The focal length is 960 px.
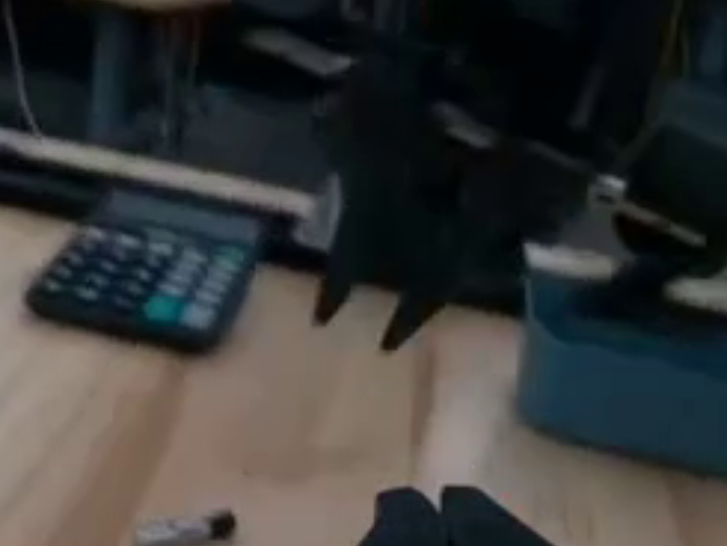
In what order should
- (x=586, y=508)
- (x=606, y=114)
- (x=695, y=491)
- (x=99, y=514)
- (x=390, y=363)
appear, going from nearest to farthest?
(x=606, y=114), (x=99, y=514), (x=586, y=508), (x=695, y=491), (x=390, y=363)

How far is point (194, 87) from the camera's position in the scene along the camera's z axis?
3505 millimetres

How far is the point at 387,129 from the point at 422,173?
0.02m

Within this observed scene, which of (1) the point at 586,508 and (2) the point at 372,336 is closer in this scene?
(1) the point at 586,508

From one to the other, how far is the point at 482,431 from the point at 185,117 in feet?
10.24

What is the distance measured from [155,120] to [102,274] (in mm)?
2880

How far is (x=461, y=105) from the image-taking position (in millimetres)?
327

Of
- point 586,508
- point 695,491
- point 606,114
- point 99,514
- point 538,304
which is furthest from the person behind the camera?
point 538,304

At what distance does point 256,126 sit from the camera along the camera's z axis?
3565 mm

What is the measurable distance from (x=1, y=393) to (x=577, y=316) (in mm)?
360

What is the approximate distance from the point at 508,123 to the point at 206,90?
3450 millimetres

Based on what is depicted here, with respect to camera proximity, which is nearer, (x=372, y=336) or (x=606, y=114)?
(x=606, y=114)

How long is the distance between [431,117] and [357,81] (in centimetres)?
2.7

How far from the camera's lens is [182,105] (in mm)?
3437

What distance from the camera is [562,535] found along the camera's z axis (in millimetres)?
444

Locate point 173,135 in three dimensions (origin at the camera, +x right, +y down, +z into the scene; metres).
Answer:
(-0.666, -0.476, 3.394)

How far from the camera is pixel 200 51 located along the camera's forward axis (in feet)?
11.50

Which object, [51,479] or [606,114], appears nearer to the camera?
[606,114]

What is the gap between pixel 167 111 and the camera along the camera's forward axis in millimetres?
3351

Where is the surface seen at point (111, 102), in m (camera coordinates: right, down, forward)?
(-0.786, -0.525, 3.021)

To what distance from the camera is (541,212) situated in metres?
0.32

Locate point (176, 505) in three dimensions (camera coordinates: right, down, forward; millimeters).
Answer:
(-82, 101, 409)

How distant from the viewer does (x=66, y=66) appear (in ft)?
10.66
